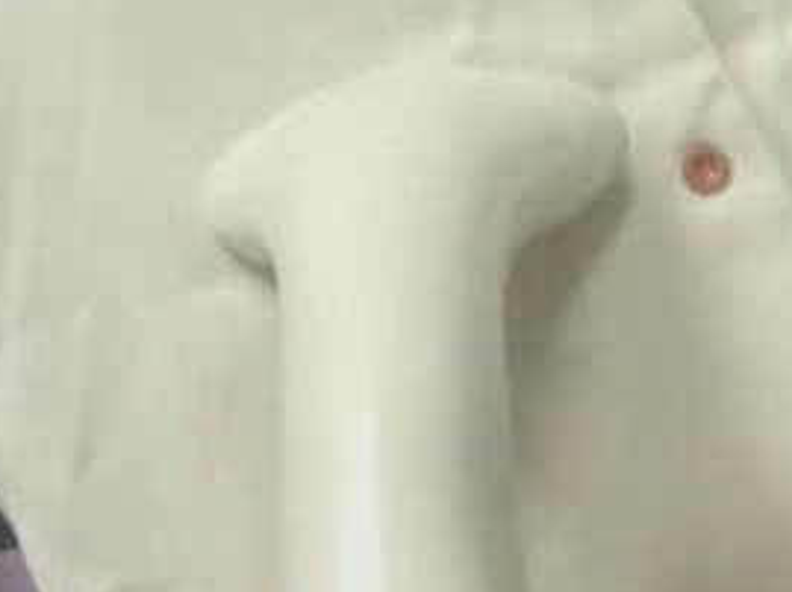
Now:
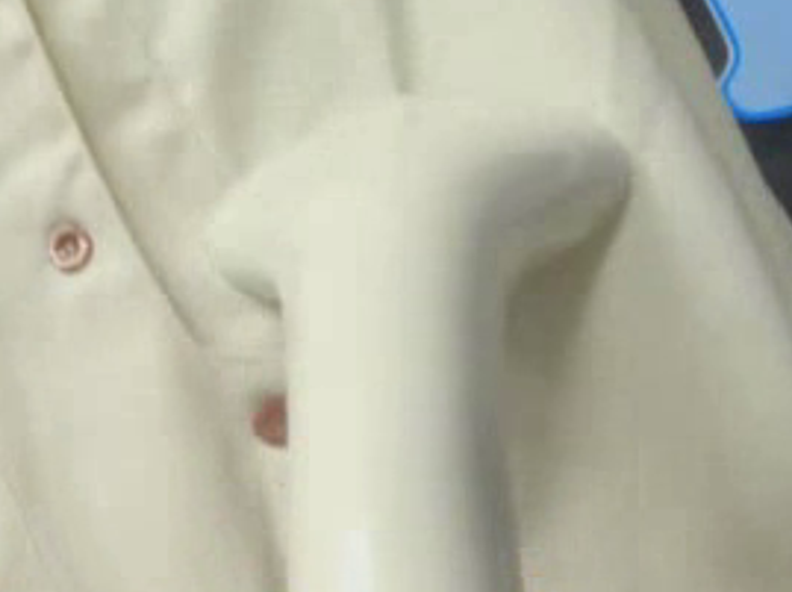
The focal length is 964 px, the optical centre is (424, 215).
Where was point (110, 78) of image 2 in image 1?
[726, 11]
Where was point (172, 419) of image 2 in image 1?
out of view
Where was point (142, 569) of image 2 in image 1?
[755, 486]
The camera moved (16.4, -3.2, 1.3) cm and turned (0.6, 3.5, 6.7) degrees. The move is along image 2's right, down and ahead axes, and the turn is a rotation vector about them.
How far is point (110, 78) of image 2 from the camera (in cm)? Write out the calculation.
Same point in image 1: (726, 11)
Lens distortion: too large to triangulate
Depth ≈ 27.8 cm
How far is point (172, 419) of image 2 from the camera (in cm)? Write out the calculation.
Same point in image 1: out of view, so can't triangulate
Depth ≈ 24.9 cm
